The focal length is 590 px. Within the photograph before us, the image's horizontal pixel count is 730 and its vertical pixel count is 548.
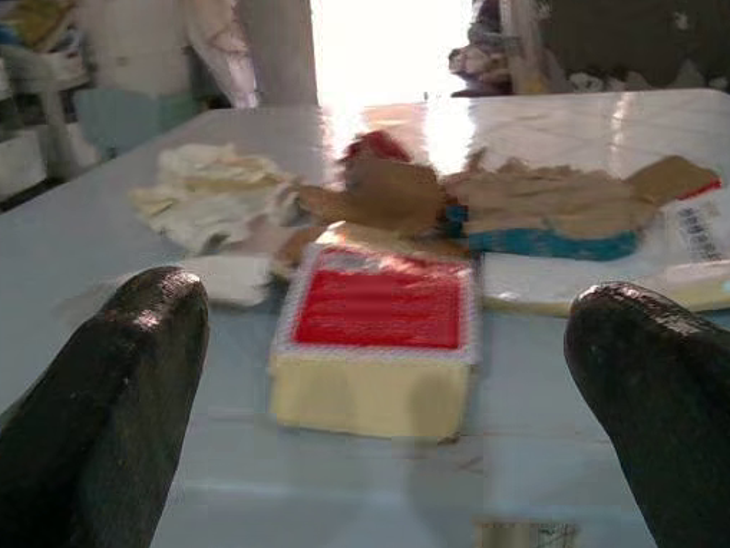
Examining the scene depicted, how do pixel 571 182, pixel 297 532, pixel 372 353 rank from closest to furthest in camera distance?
1. pixel 297 532
2. pixel 372 353
3. pixel 571 182

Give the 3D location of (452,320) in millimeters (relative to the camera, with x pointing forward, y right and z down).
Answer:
(256, 38, 20)

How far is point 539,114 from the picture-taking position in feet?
2.530

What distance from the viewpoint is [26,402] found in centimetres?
6.5

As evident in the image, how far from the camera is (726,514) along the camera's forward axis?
0.069 metres

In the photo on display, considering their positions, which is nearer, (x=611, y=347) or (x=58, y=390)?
(x=58, y=390)

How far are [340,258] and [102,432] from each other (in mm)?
244

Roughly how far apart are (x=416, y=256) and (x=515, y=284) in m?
0.054

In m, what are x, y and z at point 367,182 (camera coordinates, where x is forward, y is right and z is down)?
(0.408, 0.002, -0.065)

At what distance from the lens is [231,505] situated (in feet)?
0.677

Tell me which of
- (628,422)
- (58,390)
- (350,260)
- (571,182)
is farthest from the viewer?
(571,182)

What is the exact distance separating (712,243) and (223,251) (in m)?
0.281

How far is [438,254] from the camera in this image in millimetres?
328

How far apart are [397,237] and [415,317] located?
0.329 ft

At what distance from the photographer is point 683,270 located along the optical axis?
0.976 feet

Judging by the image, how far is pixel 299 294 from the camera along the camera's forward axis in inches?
11.01

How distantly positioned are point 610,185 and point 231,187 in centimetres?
26.5

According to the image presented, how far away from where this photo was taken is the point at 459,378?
23.0cm

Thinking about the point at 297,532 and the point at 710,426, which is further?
the point at 297,532

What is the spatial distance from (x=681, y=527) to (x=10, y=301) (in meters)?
0.358

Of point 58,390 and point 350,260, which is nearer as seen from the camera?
point 58,390

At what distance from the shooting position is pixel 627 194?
0.361m

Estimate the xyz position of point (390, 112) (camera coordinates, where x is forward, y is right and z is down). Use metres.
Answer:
(0.830, 0.036, -0.233)
